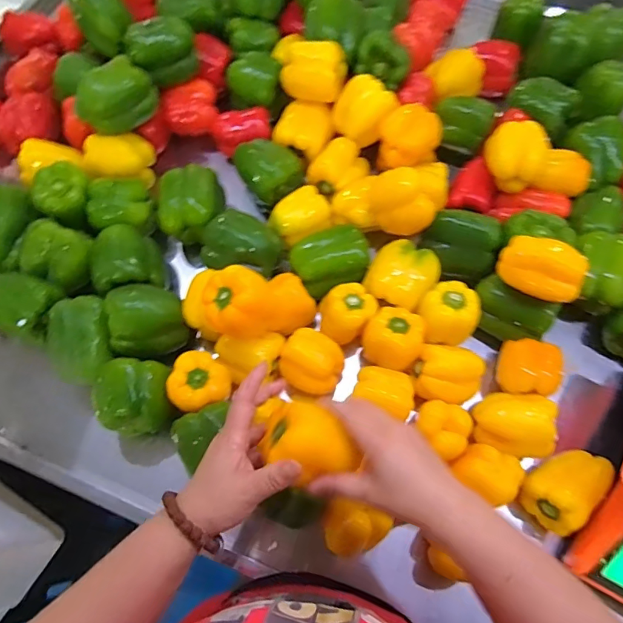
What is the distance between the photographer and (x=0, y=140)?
78.7 centimetres

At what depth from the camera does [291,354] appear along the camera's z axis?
0.61 m

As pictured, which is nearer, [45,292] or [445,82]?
[45,292]

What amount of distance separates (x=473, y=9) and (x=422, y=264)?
74.1 cm

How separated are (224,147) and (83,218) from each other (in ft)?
0.82

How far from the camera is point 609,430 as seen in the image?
0.65 metres

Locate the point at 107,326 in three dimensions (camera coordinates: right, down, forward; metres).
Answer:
(-0.261, 0.022, 0.601)

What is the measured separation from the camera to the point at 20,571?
2.216 ft

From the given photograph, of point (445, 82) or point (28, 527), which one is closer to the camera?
point (28, 527)

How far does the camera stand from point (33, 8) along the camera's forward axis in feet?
3.11

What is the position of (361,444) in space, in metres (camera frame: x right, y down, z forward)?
(0.042, 0.114, 0.383)

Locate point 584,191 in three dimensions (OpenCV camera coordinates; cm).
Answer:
(42.1, -18.0, 73.8)

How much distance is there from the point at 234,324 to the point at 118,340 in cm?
15.9

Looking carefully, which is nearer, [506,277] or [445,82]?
[506,277]

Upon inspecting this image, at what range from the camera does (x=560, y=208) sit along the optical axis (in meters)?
0.70

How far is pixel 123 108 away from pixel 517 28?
665 millimetres

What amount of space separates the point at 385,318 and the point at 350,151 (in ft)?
0.92

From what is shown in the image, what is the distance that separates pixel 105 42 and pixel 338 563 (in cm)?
94.5

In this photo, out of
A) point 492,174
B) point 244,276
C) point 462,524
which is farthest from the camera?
point 492,174

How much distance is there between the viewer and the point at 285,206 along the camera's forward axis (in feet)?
2.29

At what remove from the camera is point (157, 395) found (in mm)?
579

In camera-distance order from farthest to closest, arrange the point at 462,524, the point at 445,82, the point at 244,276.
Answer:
the point at 445,82
the point at 244,276
the point at 462,524

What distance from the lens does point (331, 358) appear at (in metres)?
0.60
